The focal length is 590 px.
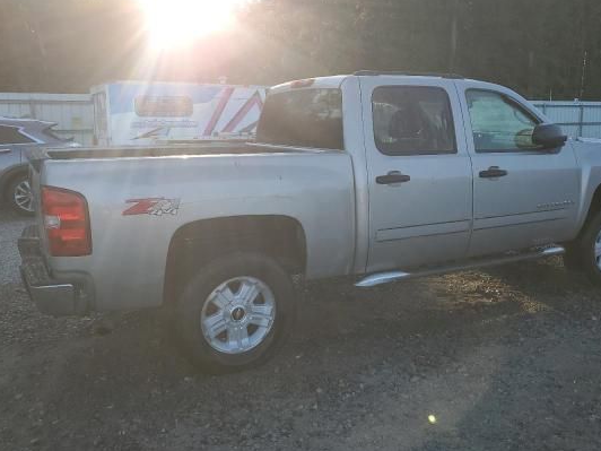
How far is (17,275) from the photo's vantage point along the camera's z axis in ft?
19.9

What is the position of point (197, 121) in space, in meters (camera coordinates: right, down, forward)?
(-2.88, -2.91, 16.54)

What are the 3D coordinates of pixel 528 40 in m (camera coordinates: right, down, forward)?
(14.65, -11.92, 37.30)

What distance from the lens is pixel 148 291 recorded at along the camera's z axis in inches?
138

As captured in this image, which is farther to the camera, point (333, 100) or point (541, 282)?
point (541, 282)

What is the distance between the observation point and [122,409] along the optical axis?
341 cm

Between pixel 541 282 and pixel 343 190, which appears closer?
pixel 343 190

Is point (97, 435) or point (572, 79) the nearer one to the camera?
point (97, 435)

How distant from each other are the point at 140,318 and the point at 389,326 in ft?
6.45

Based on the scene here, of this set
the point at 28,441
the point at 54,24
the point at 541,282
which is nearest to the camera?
the point at 28,441

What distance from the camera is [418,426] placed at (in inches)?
125

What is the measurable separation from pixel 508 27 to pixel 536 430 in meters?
36.6

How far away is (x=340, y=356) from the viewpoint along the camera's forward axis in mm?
4055

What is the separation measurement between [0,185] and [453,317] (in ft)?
24.9

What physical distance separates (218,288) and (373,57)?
2995 cm

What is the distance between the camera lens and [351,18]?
3133cm

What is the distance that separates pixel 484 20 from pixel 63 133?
26.2 metres

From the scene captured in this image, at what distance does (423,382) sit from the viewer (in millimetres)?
3646

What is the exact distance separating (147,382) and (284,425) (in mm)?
1005

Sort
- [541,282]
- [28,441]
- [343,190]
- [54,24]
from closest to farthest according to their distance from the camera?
[28,441]
[343,190]
[541,282]
[54,24]

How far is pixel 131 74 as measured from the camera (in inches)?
1425

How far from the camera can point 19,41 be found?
32.8 m

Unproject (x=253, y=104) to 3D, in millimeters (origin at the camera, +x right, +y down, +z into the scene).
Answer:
(-1362, -3526, 17193)
